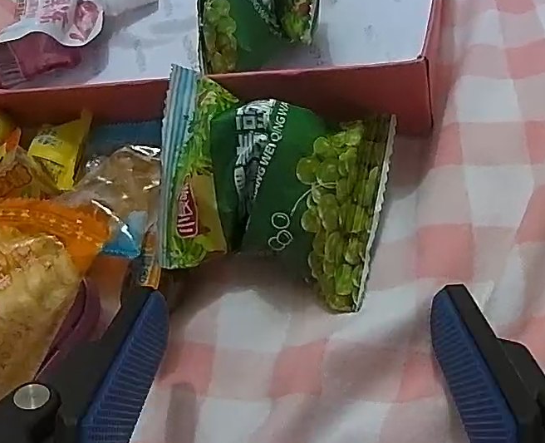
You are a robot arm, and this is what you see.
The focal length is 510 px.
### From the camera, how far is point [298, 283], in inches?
It's 5.6 inches away.

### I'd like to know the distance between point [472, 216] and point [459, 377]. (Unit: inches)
Close to 2.1 inches.

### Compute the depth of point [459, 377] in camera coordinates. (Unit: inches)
Its depth is about 3.8 inches.

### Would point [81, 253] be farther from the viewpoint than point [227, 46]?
No.

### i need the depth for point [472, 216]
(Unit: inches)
Approximately 5.2 inches.

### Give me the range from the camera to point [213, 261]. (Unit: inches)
Close to 6.1 inches.

